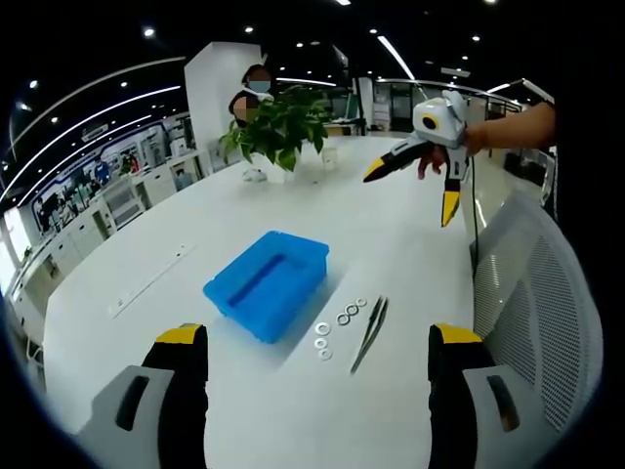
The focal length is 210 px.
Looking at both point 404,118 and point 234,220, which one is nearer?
point 234,220

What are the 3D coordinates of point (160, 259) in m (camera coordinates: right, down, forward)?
(-0.394, 0.059, 0.407)

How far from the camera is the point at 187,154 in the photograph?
7.963 feet

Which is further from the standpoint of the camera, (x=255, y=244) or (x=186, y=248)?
(x=186, y=248)

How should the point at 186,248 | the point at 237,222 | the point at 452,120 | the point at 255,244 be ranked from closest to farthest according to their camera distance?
the point at 452,120
the point at 255,244
the point at 186,248
the point at 237,222

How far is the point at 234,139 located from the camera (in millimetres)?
572

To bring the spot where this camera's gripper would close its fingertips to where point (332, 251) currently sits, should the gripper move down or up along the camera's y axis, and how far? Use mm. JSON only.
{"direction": "up", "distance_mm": 29}

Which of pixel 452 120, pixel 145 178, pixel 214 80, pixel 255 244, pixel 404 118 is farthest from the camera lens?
pixel 404 118

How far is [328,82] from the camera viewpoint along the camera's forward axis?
454.7cm

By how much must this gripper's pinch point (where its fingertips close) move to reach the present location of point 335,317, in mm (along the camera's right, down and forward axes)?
(21, 53, 151)

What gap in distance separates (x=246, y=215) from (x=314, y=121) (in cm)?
35.0

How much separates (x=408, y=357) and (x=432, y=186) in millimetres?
592

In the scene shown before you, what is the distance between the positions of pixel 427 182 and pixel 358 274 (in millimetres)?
521

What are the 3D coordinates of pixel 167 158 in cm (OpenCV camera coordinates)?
(-247.9, -127.2, 257.9)

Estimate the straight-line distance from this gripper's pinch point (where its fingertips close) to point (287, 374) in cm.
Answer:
14.0

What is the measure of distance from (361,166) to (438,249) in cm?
57.6

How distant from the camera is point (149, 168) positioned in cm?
224.8

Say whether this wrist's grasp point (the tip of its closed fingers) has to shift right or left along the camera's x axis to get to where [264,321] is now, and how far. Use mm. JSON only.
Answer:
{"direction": "left", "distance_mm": 63}

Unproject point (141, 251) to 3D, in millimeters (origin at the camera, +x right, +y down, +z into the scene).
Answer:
(-524, 47, 446)

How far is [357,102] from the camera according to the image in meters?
1.51

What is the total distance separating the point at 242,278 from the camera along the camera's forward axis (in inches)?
12.50

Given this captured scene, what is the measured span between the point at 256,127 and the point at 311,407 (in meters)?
0.69

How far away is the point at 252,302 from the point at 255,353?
8.7cm

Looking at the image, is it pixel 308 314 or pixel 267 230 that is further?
pixel 267 230

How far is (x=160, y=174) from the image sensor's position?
192.1cm

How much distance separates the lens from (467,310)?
23.3 centimetres

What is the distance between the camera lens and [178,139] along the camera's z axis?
2.60 m
